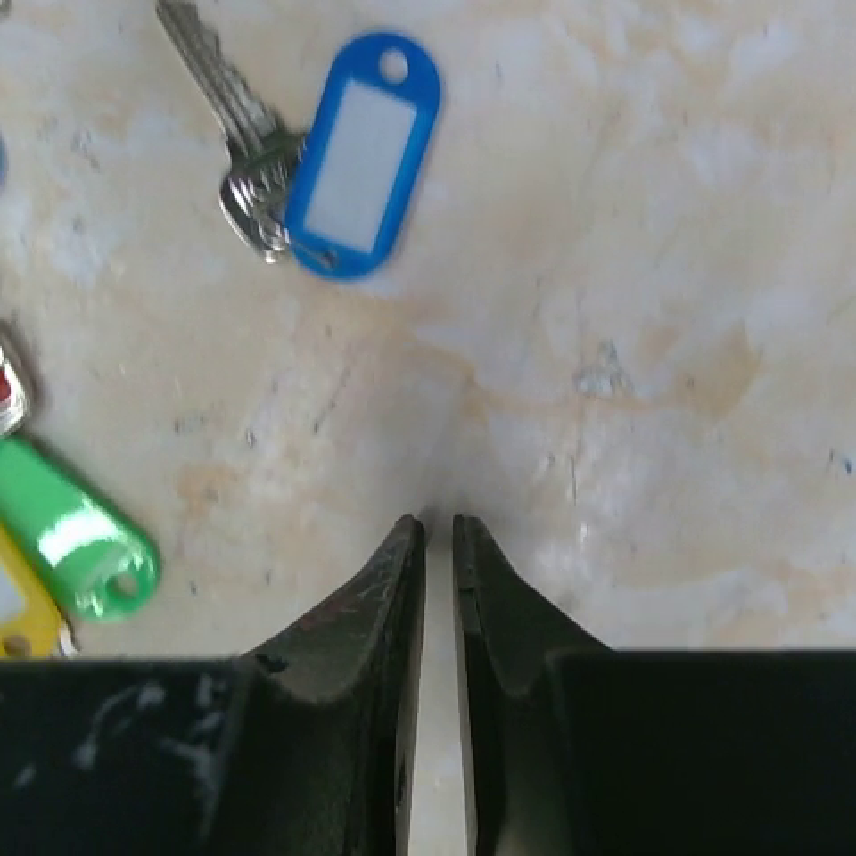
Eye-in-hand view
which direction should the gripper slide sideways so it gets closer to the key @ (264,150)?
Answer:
Left.
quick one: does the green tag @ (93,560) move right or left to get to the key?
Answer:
Right.
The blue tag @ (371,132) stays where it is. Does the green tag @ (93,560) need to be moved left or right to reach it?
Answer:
Right.
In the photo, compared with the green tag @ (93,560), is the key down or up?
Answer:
Up.
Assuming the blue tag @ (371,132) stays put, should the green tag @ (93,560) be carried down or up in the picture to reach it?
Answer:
Up.
